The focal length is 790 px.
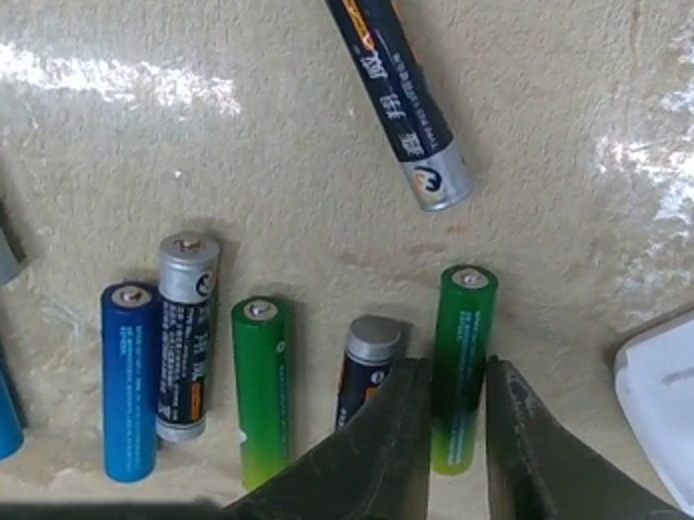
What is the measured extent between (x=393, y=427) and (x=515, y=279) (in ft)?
0.153

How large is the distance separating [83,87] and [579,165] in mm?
83

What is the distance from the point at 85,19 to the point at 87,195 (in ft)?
0.100

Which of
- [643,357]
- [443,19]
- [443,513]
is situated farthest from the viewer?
[443,513]

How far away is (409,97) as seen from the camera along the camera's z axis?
0.389 ft

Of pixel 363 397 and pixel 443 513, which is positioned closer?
pixel 363 397

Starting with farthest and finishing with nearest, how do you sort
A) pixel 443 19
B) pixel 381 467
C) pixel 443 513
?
pixel 443 513 → pixel 443 19 → pixel 381 467

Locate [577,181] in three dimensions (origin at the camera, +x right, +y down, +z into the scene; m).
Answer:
(0.039, -0.013, 0.131)

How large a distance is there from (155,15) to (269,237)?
4.1 cm

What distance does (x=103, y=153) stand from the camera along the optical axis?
0.142 m

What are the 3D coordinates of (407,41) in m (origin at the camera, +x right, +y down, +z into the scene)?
(0.009, -0.032, 0.117)

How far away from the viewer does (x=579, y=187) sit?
131 mm

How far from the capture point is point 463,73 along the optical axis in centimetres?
12.5

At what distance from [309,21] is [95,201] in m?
0.051

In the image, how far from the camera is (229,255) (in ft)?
0.484

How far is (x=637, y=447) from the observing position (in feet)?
0.508

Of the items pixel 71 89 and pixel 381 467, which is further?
pixel 71 89

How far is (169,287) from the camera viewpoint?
0.142 m

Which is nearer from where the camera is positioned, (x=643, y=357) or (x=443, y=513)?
(x=643, y=357)

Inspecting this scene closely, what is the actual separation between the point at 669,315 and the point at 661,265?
0.011 metres

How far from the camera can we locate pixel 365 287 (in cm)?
14.6

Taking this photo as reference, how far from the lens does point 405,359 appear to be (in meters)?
0.142

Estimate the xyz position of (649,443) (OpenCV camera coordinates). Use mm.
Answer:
(61, 37, 152)
